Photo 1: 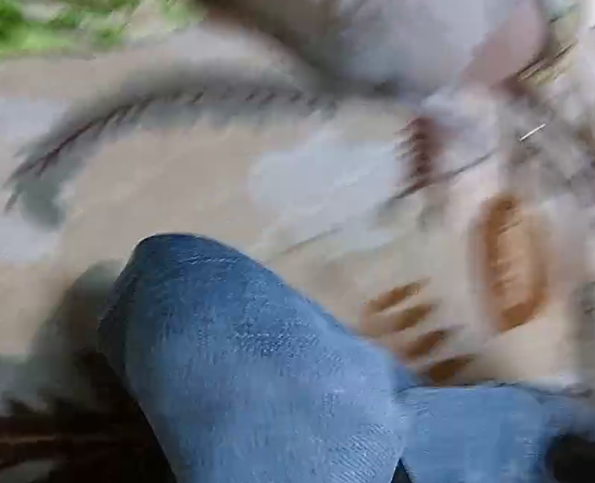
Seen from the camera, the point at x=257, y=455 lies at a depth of 0.092 m.
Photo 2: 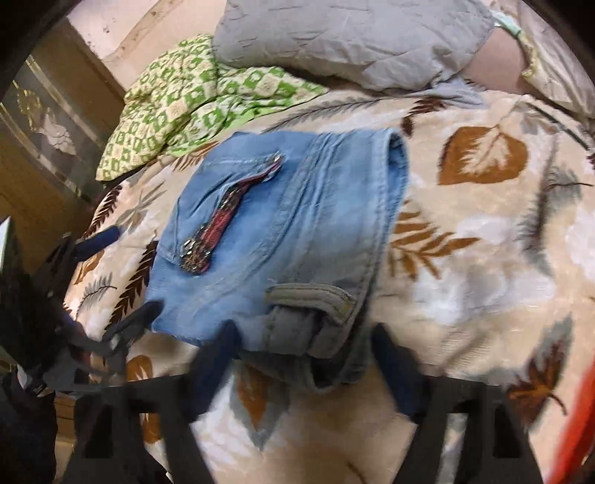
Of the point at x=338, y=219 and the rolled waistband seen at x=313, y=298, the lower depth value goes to the rolled waistband seen at x=313, y=298.
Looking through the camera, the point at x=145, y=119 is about 0.405 m away.
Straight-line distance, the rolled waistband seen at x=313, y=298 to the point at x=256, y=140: 0.160 m.
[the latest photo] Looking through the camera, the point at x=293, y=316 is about 0.109 m away.
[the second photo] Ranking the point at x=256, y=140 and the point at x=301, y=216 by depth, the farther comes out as the point at x=256, y=140.
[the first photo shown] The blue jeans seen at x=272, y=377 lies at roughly 0.101 m from the camera.
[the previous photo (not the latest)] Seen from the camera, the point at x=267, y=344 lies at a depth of 0.106 m.
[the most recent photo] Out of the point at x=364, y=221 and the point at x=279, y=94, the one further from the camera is the point at x=279, y=94.
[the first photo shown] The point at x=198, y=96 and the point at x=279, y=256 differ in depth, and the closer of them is the point at x=279, y=256.
